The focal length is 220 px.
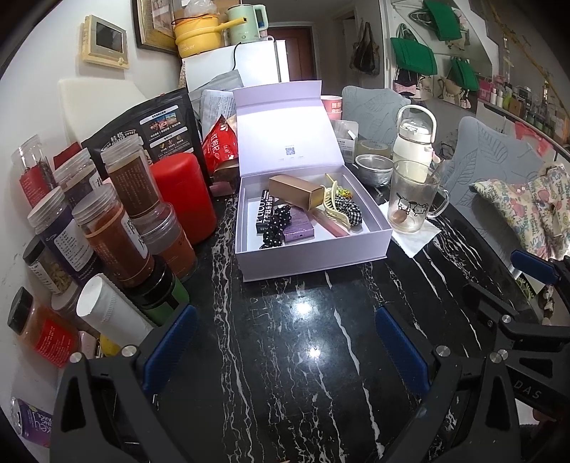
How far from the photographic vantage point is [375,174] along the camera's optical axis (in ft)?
1.384

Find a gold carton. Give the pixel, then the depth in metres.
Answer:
(295,192), 0.378 metres

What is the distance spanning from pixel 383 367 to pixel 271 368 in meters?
0.128

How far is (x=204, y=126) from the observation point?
0.570 m

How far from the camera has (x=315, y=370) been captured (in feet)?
0.689

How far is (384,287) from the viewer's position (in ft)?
0.907

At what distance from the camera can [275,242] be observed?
330 millimetres

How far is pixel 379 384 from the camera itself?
18.5 cm

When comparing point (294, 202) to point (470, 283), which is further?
point (294, 202)

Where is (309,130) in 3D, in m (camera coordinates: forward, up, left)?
(0.449, 0.251, -0.057)

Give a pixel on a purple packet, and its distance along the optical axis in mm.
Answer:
(298, 228), 353 mm

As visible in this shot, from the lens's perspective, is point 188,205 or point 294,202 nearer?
point 188,205

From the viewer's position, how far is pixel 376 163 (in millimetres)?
480

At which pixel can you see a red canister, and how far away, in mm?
[183, 196], 315 mm

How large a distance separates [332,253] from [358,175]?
26.7 centimetres

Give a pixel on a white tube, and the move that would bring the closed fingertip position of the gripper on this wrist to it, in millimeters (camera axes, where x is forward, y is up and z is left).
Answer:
(106, 313), offset (26, -38, 177)

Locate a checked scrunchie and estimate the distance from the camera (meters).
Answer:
[351, 211], 0.350 meters

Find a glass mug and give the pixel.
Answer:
(413,203)

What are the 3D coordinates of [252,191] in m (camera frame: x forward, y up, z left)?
(0.450, 0.104, 0.067)

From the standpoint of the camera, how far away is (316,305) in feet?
0.891

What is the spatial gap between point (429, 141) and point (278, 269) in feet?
1.382

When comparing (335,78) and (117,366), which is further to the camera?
(335,78)

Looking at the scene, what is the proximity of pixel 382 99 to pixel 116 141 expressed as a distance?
876mm
